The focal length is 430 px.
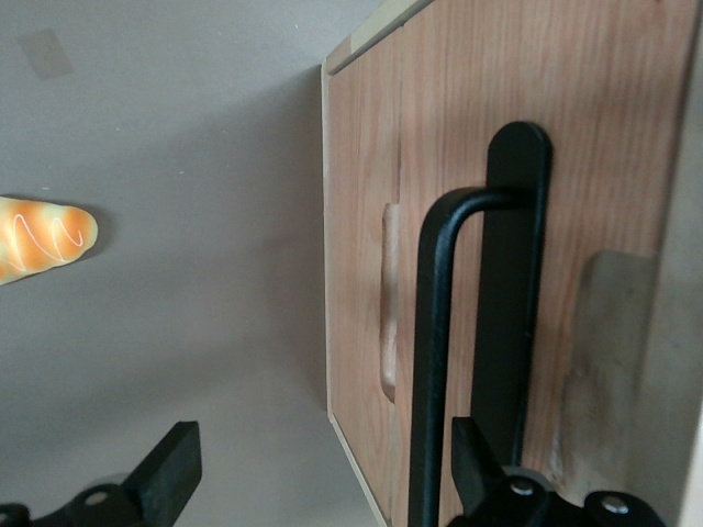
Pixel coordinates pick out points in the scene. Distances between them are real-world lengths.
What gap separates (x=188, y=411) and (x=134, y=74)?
0.956ft

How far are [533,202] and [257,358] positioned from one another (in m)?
0.323

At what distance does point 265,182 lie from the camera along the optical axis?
37.0 cm

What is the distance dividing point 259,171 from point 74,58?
153 millimetres

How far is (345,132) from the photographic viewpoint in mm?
322

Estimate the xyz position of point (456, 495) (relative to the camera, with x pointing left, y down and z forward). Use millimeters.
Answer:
(-48, 107, 200)

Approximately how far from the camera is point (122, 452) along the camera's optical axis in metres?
0.387

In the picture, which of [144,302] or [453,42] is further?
[144,302]

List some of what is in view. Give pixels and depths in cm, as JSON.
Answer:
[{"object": "top drawer", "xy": [363, 275], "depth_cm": 30.6}]

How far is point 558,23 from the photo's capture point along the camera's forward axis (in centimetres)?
12.8

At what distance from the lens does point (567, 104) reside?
0.418ft

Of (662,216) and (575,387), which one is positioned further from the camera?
(575,387)

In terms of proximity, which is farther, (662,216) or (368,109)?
(368,109)

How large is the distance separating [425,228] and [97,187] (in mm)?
294

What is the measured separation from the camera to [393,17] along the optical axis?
223 millimetres

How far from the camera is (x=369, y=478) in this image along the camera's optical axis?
0.315 metres

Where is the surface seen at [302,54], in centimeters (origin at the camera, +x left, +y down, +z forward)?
(4.4, -18.1, 35.6)

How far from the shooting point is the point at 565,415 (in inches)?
5.38
